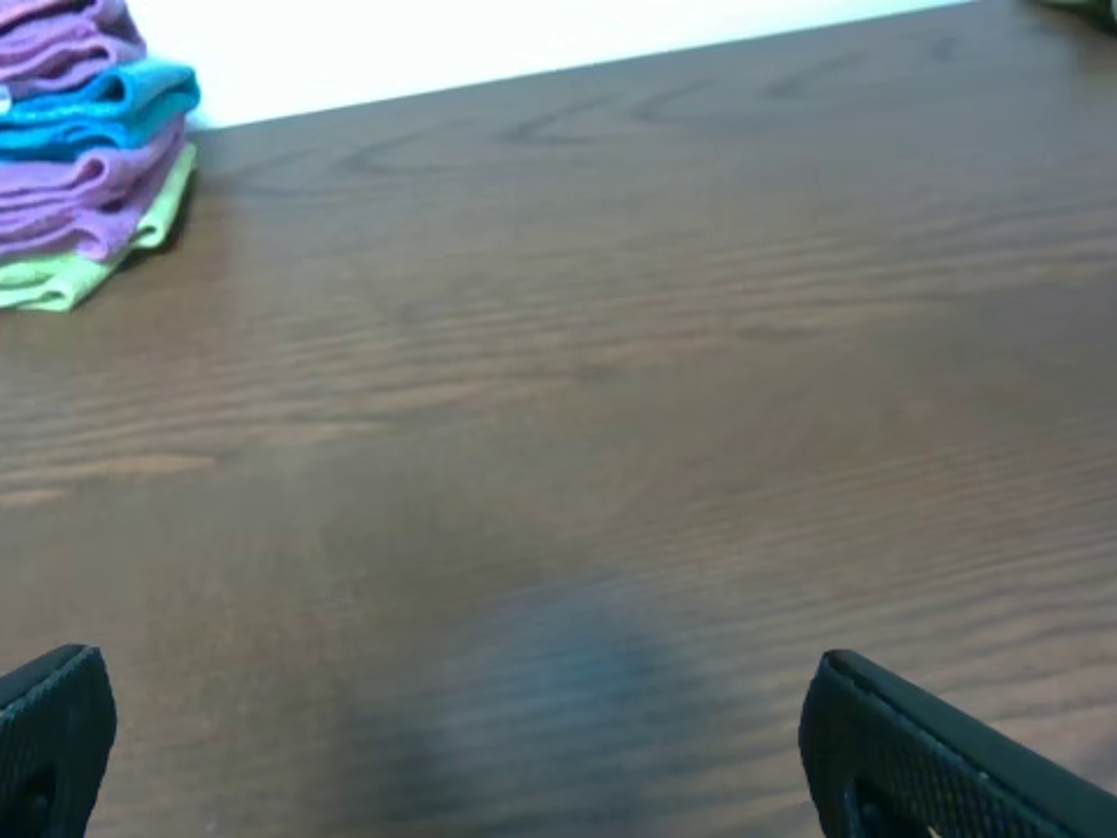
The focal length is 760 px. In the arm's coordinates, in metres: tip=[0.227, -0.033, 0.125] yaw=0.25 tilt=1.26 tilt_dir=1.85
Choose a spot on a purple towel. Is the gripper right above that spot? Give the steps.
Purple towel: pixel (33, 208)
Going straight down, the gripper lands: below the image
Offset right in the image ~ -0.230 m
Offset up in the image ~ 0.318 m
Image right, in the arm's axes = (cos(yaw), sin(yaw)) = (cos(0.25), sin(0.25)) = (0.969, 0.247)
Image up, in the arm's axes = (-sin(yaw), cos(yaw)) = (-0.247, 0.969)
Move = offset right * image right + offset up * image up = -0.230 * (0.969, 0.247) + 0.318 * (-0.247, 0.969) = (-0.301, 0.251) m
Goal = tip + move = (0.227, -0.033) + (-0.301, 0.251) = (-0.074, 0.218) m
Distance to move = sqrt((-0.301)**2 + 0.251**2) = 0.392 m
Lined up (within 0.02 m)? 0.392 >= 0.02, so no
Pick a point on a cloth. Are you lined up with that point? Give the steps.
Cloth: pixel (43, 282)
Going straight down, the gripper lands: below the image
Offset right in the image ~ -0.233 m
Offset up in the image ~ 0.300 m
Image right, in the arm's axes = (cos(yaw), sin(yaw)) = (cos(0.25), sin(0.25)) = (0.969, 0.247)
Image up, in the arm's axes = (-sin(yaw), cos(yaw)) = (-0.247, 0.969)
Move = offset right * image right + offset up * image up = -0.233 * (0.969, 0.247) + 0.300 * (-0.247, 0.969) = (-0.300, 0.233) m
Goal = tip + move = (0.227, -0.033) + (-0.300, 0.233) = (-0.073, 0.200) m
Distance to move = sqrt((-0.300)**2 + 0.233**2) = 0.380 m
Lined up (within 0.02 m)? 0.380 >= 0.02, so no
